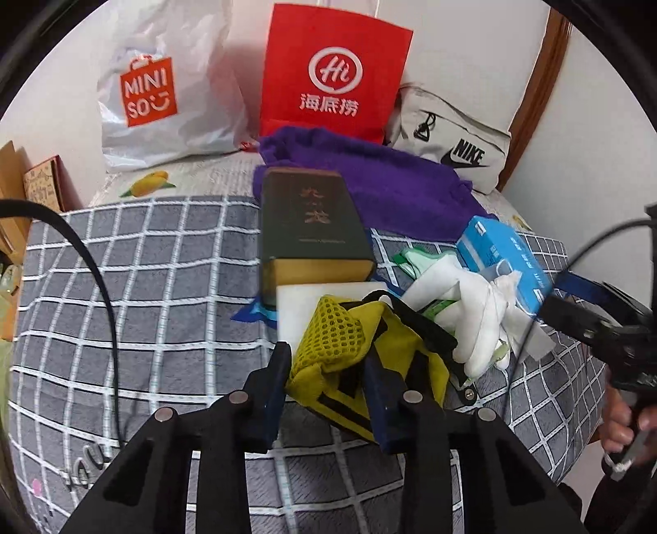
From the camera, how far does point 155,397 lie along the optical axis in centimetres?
13.2

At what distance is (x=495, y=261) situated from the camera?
237 mm

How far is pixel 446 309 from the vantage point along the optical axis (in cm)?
17.9

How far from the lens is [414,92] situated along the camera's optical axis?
14.06 inches

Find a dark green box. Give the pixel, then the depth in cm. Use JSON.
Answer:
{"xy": [311, 226], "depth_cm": 17.3}

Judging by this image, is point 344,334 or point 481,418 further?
point 344,334

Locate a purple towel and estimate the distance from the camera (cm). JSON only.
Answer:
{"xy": [369, 176], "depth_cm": 36.7}

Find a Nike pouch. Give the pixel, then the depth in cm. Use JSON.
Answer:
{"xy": [451, 143], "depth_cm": 39.4}

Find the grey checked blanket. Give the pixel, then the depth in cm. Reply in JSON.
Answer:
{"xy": [143, 287], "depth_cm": 18.0}

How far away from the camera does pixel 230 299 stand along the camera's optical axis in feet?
0.627

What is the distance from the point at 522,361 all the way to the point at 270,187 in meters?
0.310

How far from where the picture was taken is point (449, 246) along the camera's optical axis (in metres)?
0.301

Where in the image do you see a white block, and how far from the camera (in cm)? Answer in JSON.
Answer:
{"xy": [304, 304], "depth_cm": 15.2}

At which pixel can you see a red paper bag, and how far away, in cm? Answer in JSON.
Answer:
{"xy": [332, 74], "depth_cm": 29.6}

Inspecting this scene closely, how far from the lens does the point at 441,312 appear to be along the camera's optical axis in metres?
0.182

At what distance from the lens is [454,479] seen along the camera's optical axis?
12.5 cm

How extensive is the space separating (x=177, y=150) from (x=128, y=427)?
1.164 feet

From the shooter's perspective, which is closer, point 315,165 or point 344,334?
point 344,334

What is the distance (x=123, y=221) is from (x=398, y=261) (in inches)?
11.93

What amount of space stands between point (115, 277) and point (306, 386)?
20.9 cm

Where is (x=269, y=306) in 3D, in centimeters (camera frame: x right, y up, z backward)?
(-4.2, -1.6, -19.3)

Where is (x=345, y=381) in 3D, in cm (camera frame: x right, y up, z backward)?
(1.0, -4.5, -11.2)

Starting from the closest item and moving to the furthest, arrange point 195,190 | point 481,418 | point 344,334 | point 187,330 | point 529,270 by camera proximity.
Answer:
point 481,418, point 344,334, point 187,330, point 529,270, point 195,190
